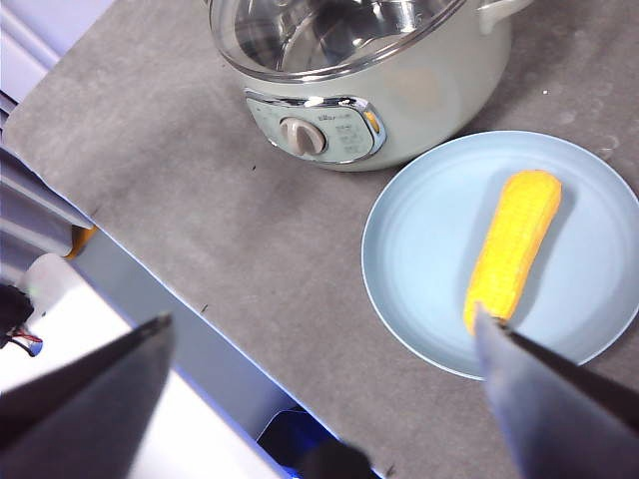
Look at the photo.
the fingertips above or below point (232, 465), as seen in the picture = above
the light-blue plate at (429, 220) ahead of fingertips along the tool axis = 10 inches
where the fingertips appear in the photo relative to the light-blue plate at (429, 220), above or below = below
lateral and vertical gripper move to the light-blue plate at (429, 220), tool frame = 3 inches to the right; 2 inches down
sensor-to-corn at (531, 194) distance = 13 inches
